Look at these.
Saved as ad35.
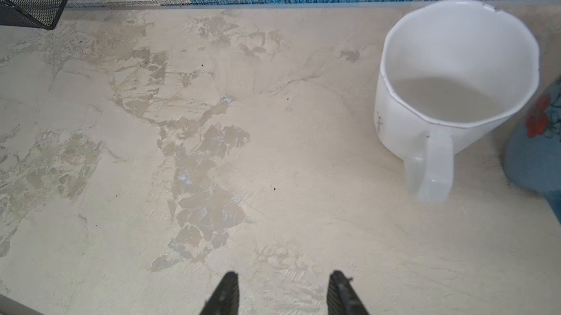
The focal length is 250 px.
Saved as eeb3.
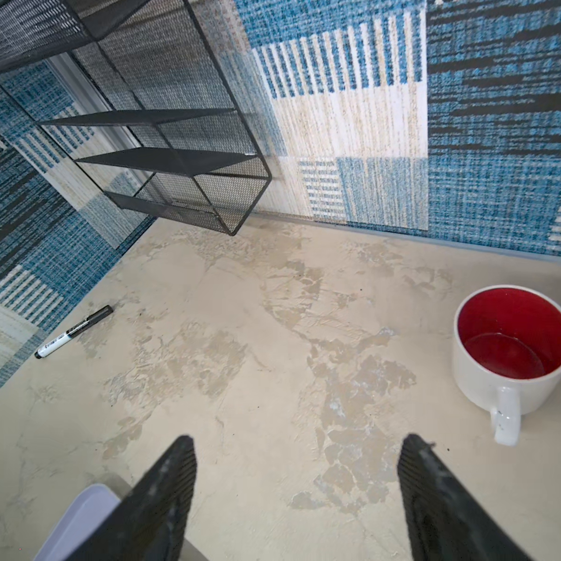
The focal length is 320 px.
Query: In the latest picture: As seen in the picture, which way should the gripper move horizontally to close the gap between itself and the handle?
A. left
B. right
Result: B
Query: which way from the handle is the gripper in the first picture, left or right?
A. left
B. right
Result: A
